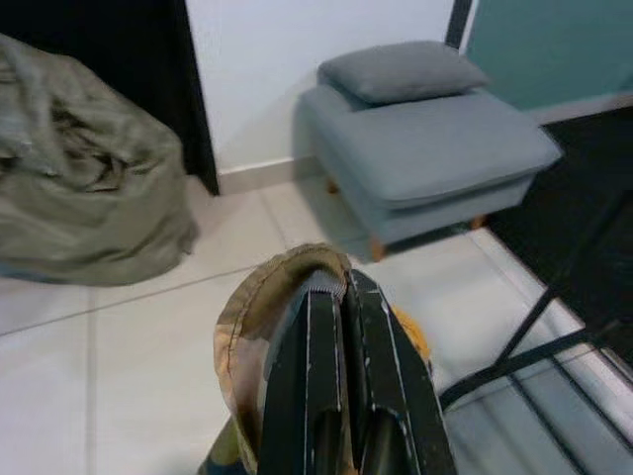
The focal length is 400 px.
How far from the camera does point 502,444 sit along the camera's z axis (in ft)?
2.76

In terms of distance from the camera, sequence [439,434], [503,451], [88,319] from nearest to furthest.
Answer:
[439,434] → [503,451] → [88,319]

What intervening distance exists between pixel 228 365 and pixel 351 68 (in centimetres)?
108.1

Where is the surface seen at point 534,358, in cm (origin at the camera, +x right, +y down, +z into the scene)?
(48.0, 27.5, 87.7)

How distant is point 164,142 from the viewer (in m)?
1.02

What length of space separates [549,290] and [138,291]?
0.99 meters

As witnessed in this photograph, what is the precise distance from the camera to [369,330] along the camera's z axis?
3.17 inches

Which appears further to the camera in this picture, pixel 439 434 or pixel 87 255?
pixel 87 255

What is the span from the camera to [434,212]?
1007 mm

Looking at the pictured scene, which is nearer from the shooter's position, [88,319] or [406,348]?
[406,348]

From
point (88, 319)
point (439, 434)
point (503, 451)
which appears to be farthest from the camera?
point (88, 319)

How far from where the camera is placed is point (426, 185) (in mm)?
905

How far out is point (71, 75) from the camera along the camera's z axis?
0.94 metres

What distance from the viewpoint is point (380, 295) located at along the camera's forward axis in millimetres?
99

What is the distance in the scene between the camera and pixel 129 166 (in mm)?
950

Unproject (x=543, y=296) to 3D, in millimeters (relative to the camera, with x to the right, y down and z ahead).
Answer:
(417, 114, 732)

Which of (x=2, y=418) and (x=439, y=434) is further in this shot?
(x=2, y=418)

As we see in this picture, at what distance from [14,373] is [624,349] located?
1.51 metres

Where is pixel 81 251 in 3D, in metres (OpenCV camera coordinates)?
(-0.584, 0.043, 0.980)

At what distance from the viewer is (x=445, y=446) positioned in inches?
2.57

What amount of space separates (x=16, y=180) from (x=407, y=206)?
0.93 meters

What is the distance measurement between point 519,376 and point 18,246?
1.25 metres

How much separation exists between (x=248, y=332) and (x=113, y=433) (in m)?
0.94
